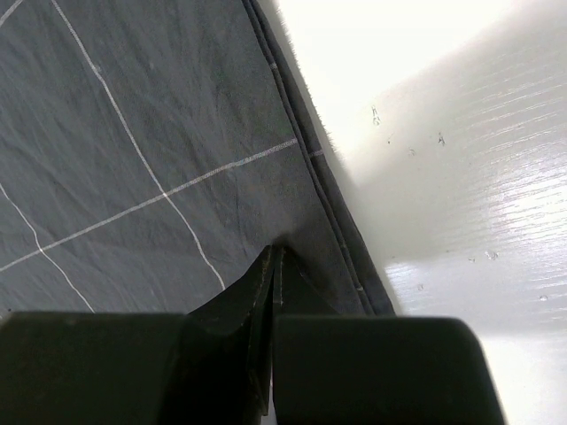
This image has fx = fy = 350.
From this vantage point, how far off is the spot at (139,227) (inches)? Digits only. 6.5
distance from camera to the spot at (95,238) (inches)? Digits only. 7.0
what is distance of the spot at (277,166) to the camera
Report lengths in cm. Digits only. 12.9
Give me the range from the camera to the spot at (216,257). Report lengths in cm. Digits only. 15.8
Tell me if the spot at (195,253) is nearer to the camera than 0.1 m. No
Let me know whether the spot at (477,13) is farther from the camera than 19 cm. No
